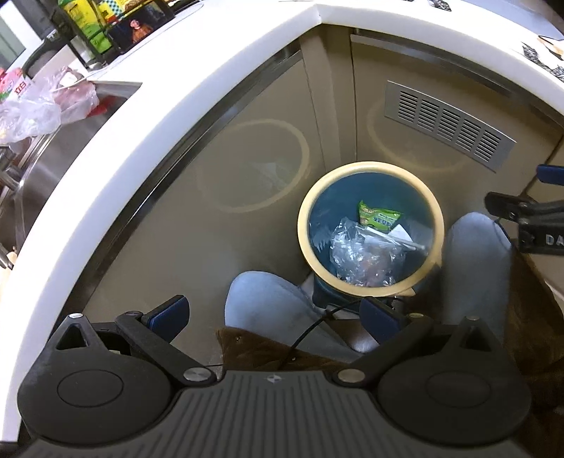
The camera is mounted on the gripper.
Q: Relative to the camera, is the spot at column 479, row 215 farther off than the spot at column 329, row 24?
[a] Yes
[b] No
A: a
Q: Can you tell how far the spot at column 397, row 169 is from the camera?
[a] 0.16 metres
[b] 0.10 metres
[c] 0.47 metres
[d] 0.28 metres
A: c
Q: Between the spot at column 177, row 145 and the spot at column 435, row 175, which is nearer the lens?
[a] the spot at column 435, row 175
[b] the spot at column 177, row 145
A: b
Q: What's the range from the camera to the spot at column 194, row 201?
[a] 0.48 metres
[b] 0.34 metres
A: b
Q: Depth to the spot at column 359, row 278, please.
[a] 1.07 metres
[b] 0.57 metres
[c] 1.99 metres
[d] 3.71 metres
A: b
